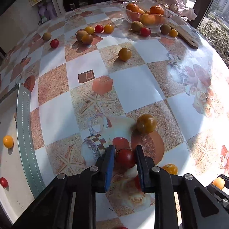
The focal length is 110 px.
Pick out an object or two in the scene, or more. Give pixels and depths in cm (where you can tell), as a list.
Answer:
- white tray [24,123]
- brownish-orange tomato [146,123]: 11.4 cm
- yellow tomato [170,168]: 10.2 cm
- wooden board [184,35]: 17.2 cm
- small red tomato [3,182]

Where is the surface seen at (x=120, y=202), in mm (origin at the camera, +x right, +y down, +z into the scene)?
(4, 114, 107)

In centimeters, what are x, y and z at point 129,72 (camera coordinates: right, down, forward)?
(2.2, -6.4, 15.4)

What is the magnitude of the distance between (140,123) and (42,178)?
0.168 metres

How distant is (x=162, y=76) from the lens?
150mm

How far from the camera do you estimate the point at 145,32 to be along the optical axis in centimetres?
16.8

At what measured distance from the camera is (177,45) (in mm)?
172

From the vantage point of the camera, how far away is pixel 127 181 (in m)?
0.115

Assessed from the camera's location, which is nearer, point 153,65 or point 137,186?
point 137,186

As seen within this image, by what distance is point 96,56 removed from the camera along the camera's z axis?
0.168 m

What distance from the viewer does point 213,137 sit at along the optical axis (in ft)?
0.387

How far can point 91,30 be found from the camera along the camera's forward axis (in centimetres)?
17.6

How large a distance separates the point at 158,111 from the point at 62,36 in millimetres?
283

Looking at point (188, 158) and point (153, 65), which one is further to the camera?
point (153, 65)

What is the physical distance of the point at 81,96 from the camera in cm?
14.9

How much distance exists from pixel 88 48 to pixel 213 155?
291 mm

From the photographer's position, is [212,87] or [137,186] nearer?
[137,186]

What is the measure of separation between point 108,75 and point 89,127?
0.079 metres
